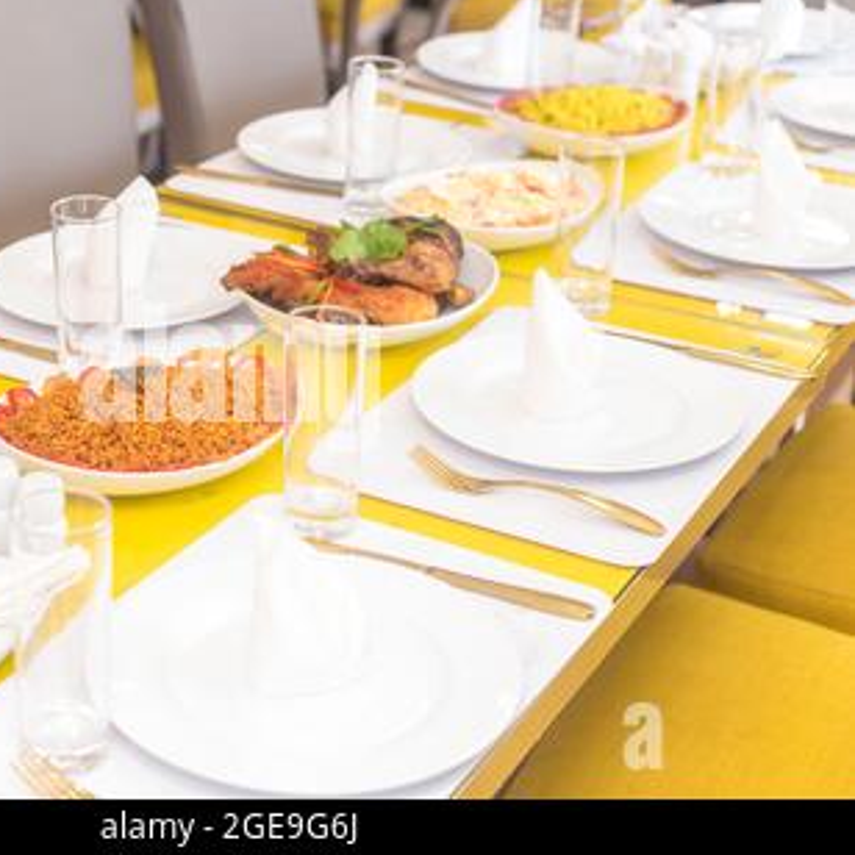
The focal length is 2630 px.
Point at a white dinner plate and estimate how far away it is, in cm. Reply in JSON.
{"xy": [326, 734], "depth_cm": 156.7}
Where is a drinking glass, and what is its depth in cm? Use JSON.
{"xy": [68, 637], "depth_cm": 156.7}
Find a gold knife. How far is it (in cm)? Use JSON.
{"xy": [473, 584], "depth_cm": 172.8}
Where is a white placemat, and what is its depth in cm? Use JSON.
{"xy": [154, 778], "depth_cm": 154.9}
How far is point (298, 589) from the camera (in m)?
1.593
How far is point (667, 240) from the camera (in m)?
2.341
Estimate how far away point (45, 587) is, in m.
1.567
